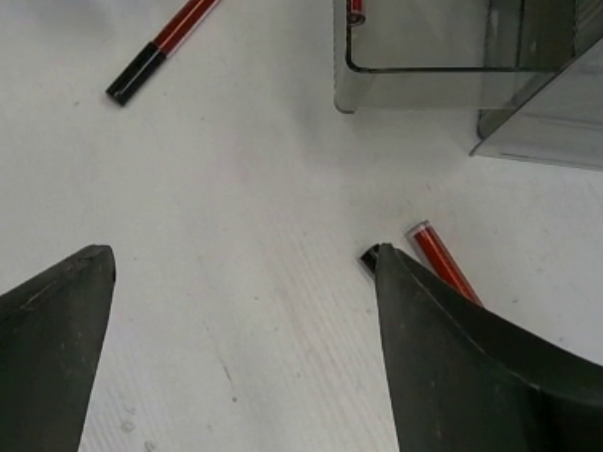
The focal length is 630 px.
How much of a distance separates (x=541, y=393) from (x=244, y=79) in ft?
1.029

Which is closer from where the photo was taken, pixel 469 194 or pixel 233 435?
pixel 233 435

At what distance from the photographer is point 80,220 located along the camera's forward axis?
1.102 ft

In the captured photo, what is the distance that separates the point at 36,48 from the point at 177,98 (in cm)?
8.9

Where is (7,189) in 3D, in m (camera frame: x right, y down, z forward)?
(-0.162, -0.020, 0.336)

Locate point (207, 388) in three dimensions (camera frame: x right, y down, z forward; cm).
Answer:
(-4.8, 8.3, 32.4)

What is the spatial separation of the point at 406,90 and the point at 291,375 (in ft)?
0.511

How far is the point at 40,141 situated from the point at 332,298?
184 millimetres

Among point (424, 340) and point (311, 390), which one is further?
point (311, 390)

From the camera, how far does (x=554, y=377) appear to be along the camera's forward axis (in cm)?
7.8

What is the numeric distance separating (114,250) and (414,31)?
0.216m

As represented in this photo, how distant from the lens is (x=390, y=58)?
14.56 inches

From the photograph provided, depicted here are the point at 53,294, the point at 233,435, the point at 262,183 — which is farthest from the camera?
the point at 262,183

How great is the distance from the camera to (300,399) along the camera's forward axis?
32.7 centimetres

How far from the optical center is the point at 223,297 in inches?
13.16

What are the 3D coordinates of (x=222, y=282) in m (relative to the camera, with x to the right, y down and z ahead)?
(-0.043, 0.030, 0.336)

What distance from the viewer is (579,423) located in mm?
57

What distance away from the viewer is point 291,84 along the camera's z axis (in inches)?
14.25

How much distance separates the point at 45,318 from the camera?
105mm

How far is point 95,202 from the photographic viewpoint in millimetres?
339

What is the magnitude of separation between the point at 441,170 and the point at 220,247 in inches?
5.19

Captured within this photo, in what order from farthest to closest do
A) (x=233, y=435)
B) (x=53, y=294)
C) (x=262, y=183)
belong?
(x=262, y=183)
(x=233, y=435)
(x=53, y=294)

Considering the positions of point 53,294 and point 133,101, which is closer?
point 53,294
